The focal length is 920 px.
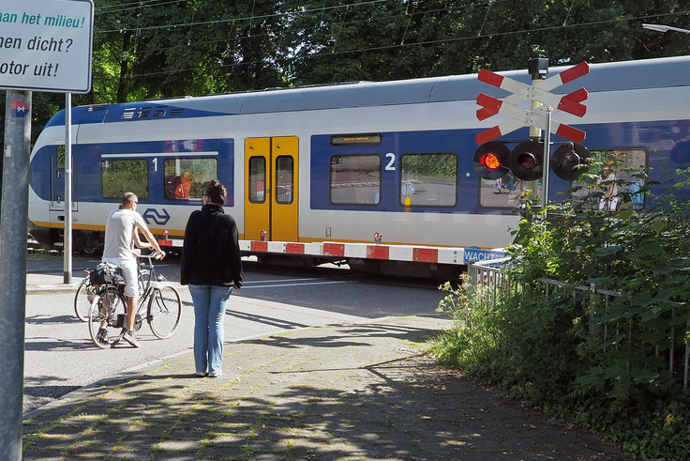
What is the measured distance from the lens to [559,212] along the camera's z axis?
7460mm

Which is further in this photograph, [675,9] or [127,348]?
[675,9]

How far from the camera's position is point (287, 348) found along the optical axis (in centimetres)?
966

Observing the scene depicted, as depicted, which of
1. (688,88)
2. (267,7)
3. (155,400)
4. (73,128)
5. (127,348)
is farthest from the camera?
(267,7)

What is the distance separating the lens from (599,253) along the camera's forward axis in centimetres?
641

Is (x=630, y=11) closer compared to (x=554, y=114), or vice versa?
(x=554, y=114)

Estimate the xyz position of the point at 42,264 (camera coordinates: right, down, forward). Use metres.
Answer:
(-7.27, 0.81, 21.58)

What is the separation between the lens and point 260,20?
30076mm

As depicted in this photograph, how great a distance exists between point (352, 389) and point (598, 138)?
8194mm

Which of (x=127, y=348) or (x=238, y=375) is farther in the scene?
(x=127, y=348)

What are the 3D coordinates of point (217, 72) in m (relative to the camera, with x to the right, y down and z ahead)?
(-4.58, -5.67, 33.00)

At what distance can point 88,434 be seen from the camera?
5853mm

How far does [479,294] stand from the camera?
28.8 feet

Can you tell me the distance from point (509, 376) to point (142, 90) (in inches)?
1214

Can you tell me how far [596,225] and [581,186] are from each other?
0.45 metres

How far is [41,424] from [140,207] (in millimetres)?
15137

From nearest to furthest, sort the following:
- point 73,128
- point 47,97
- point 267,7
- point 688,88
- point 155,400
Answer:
1. point 155,400
2. point 688,88
3. point 73,128
4. point 267,7
5. point 47,97

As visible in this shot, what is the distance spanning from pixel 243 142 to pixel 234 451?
44.8 ft

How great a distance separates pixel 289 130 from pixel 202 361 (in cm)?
1067

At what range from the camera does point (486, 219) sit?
620 inches

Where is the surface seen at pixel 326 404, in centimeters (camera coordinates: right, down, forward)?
(-14, 131, 694)

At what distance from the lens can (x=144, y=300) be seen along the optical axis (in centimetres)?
1036

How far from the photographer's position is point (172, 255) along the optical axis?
70.3 feet
